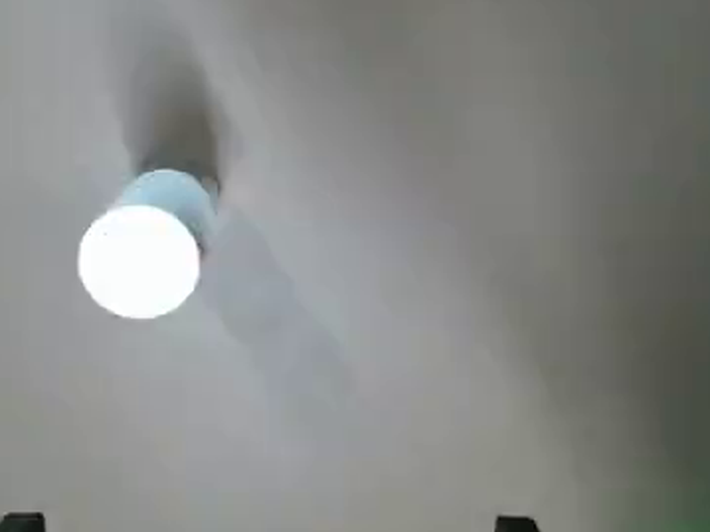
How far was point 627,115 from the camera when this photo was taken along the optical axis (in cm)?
56.9

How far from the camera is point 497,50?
0.545 m

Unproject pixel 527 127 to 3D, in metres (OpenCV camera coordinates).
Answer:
(0.124, -0.100, 0.563)

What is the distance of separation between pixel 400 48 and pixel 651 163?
208 millimetres

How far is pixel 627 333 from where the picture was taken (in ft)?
2.029

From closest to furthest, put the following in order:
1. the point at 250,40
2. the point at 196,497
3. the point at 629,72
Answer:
the point at 250,40
the point at 629,72
the point at 196,497

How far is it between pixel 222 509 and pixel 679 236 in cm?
42.1

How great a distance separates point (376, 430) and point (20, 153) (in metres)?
0.340

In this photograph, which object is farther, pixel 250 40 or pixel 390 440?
pixel 390 440

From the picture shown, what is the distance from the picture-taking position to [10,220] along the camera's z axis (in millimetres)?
535

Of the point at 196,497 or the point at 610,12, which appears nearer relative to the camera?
the point at 610,12

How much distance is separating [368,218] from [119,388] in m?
0.231

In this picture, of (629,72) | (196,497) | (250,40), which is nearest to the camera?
(250,40)

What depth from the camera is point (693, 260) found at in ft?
1.993

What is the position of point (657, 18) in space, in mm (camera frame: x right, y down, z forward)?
(213, -174, 552)

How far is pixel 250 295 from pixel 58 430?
18.6 cm

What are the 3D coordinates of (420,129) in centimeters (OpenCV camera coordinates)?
(4.6, -9.7, 55.4)

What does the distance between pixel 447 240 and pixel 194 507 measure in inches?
11.68

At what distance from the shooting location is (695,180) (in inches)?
23.21

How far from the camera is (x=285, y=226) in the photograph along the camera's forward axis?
56.1cm

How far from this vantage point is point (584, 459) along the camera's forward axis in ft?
2.120

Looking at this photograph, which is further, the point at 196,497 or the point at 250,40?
the point at 196,497

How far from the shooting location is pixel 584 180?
0.579 m
